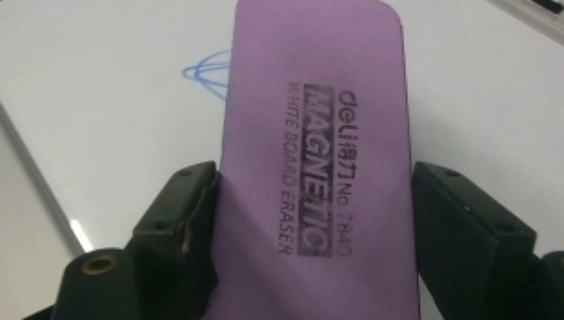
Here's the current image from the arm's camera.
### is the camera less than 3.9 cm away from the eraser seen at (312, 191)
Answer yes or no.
no

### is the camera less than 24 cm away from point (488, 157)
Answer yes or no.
yes

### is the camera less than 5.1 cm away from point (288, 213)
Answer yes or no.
no

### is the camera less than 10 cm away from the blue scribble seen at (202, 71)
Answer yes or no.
no

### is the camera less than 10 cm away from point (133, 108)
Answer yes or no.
no

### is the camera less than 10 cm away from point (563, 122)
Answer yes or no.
no

